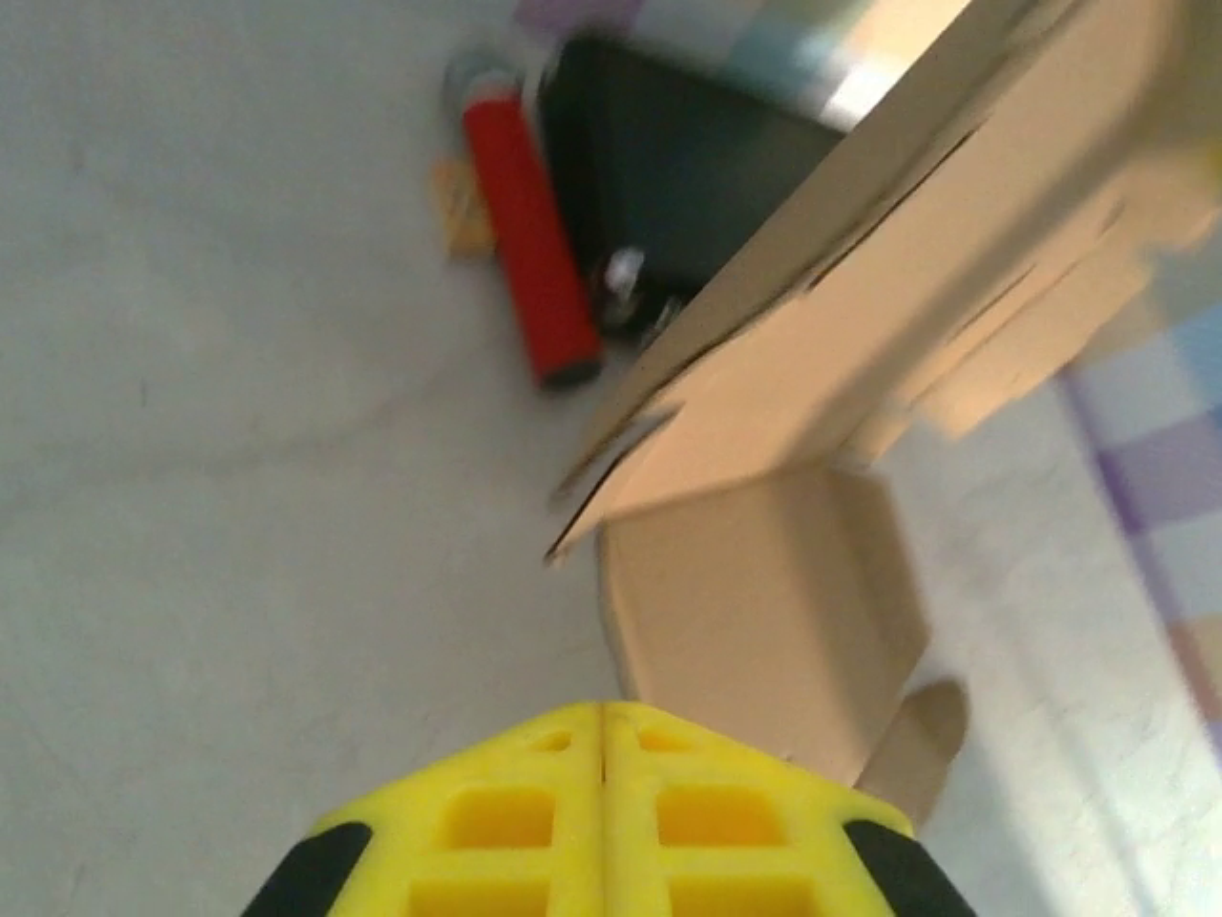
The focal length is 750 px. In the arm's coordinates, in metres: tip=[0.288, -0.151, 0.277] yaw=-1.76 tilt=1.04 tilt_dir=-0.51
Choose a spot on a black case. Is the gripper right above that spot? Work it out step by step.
Black case: pixel (695, 163)
Spot straight below the gripper: (286, 831)
Gap right in the picture ≈ 0.161 m
Gap up in the picture ≈ 0.380 m
Picture right, in the arm's axes = (cos(yaw), sin(yaw)) = (cos(-1.76), sin(-1.76)) = (-0.188, -0.982)
Picture up, in the arm's axes = (-sin(yaw), cos(yaw)) = (0.982, -0.188)
Move = gap right × picture right + gap up × picture up = 0.161 × (-0.188, -0.982) + 0.380 × (0.982, -0.188) = (0.343, -0.230) m
Target = tip + move = (0.288, -0.151) + (0.343, -0.230) = (0.631, -0.381) m
Distance to move = √(0.343² + (-0.230)²) = 0.413 m
Lined up (within 0.02 m)? 0.413 ≥ 0.02, so no
